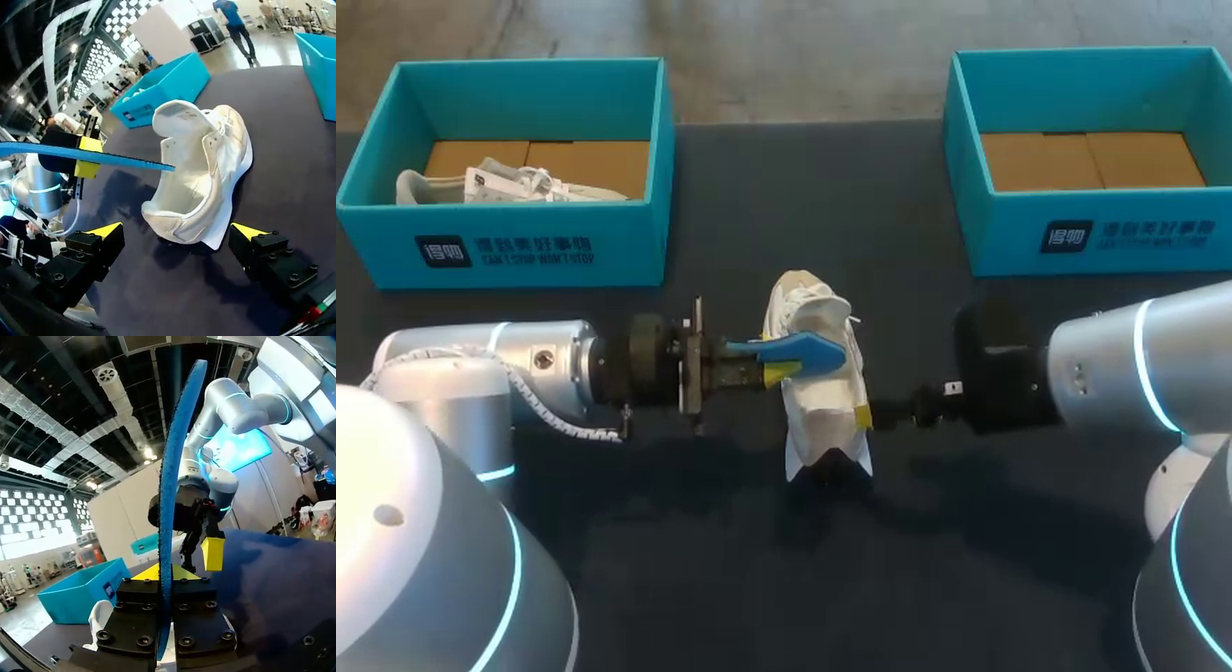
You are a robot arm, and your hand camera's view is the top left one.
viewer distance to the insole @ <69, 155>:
4 in
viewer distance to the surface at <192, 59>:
18 in
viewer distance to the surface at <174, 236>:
6 in
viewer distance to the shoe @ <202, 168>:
9 in
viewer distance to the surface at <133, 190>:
16 in
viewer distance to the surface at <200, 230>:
6 in
